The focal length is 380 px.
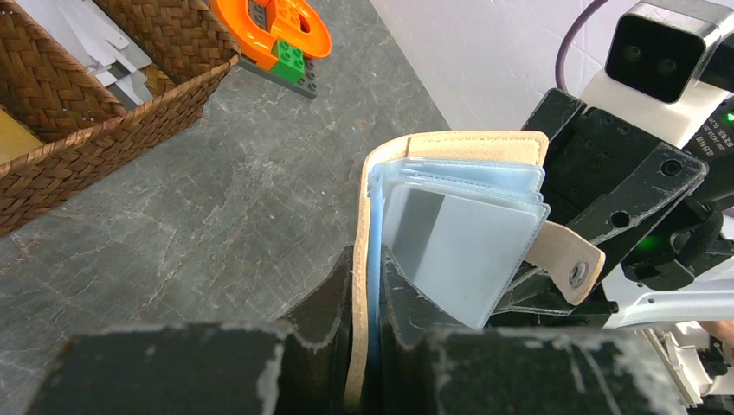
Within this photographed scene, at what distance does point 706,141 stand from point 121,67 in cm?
38.9

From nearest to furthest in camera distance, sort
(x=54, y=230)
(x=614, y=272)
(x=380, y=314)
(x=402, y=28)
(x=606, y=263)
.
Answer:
(x=380, y=314)
(x=606, y=263)
(x=54, y=230)
(x=614, y=272)
(x=402, y=28)

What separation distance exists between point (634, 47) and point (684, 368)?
133.5 cm

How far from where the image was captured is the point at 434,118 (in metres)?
0.662

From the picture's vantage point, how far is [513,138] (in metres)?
0.135

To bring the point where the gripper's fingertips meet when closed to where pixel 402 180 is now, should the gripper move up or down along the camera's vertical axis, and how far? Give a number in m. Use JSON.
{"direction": "up", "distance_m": 0.029}

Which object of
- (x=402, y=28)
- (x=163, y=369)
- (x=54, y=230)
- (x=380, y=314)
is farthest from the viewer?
(x=402, y=28)

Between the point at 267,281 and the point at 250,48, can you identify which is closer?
the point at 267,281

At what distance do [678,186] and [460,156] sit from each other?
112 millimetres

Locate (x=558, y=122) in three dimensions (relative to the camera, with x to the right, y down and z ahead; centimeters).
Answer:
(10.2, -4.7, 20.4)

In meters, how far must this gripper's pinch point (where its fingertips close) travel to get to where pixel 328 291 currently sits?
0.053

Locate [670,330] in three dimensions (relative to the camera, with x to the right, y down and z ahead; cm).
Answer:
(93.6, 38.5, 116.6)

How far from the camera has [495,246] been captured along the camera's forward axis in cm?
14.5

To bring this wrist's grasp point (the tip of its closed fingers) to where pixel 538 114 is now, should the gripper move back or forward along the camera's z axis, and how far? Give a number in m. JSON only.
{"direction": "forward", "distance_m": 0.062}

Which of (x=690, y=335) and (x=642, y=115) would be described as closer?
(x=642, y=115)

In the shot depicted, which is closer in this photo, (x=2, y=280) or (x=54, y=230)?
(x=2, y=280)

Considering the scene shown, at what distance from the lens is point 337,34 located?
0.535m

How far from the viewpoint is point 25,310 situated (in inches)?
7.51

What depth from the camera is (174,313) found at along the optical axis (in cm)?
23.9

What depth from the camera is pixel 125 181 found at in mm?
250

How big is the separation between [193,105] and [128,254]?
0.363ft

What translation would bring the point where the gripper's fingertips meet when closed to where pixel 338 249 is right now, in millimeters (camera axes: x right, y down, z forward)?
(-32, 21, 219)

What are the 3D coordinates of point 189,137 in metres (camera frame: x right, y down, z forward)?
(-0.146, -0.057, 0.298)

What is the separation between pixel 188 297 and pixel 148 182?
8.6 centimetres

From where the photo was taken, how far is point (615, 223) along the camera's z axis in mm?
175

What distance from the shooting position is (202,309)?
0.828ft

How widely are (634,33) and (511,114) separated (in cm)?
50.5
